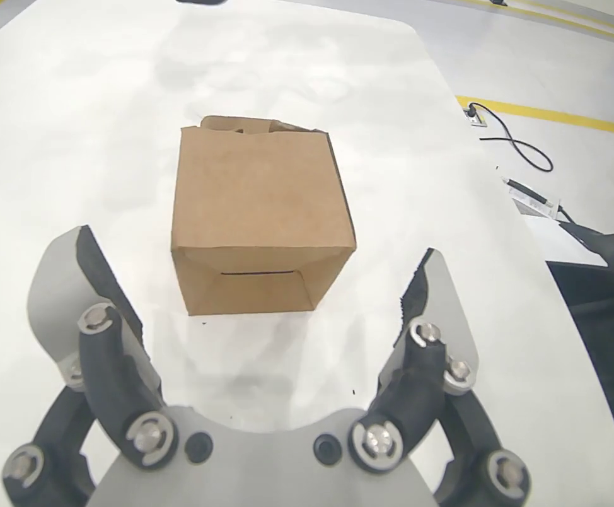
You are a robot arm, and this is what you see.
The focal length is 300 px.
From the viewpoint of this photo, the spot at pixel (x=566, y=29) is 2.538 m away.
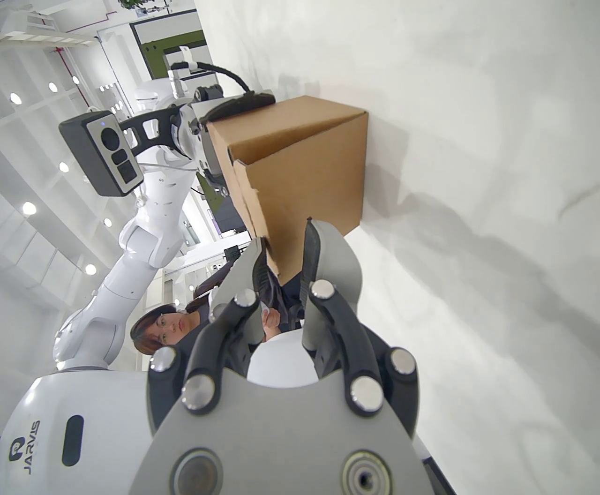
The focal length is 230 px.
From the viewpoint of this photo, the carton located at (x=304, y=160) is 0.107 m away.
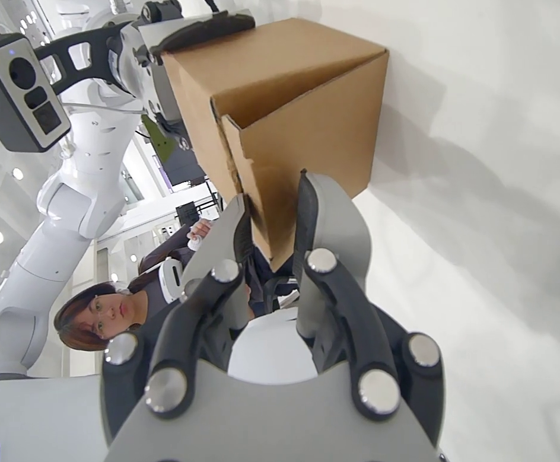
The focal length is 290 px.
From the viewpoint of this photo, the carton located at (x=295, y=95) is 0.099 m away.
